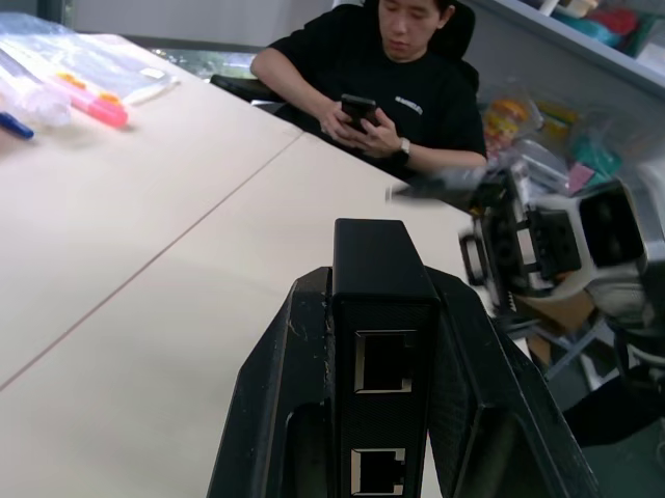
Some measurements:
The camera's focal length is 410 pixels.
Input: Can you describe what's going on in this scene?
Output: A person in a dark T-shirt sits at a pale tabletop, looking down at something held in both hands. Black gripper hardware fills the bottom of the view, and a blurry robot arm or gripper is on the right. Plastic bags and assorted items are in the background.
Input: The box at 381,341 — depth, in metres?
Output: Approximately 0.073 metres.
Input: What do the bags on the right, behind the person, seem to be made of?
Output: Clear plastic
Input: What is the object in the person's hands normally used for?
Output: Calls, messages and browsing
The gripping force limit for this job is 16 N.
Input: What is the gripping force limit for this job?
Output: The gripping force limit is 16 N.
